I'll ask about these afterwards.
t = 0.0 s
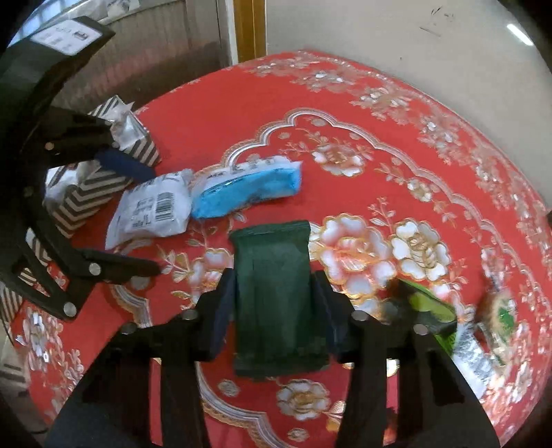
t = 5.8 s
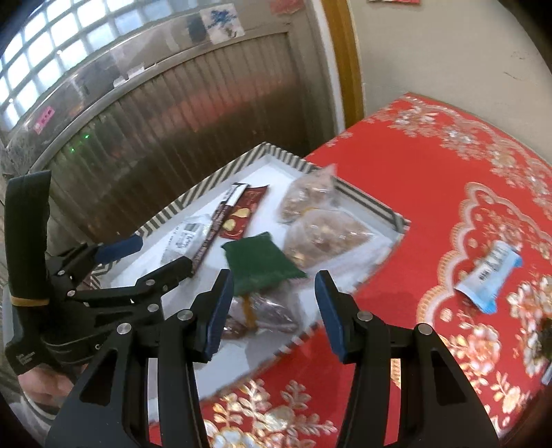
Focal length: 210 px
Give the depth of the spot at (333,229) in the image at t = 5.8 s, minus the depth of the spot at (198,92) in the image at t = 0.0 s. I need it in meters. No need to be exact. -0.10 meters.
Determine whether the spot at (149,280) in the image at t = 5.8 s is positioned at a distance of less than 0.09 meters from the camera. No.
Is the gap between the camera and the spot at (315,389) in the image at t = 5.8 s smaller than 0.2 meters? Yes.
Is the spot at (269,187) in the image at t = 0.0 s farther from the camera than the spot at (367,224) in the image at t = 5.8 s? No.
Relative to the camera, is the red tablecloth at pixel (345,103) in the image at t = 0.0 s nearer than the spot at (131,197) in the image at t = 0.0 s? No.
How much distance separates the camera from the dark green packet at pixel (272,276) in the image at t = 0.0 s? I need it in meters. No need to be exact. About 0.12 meters.
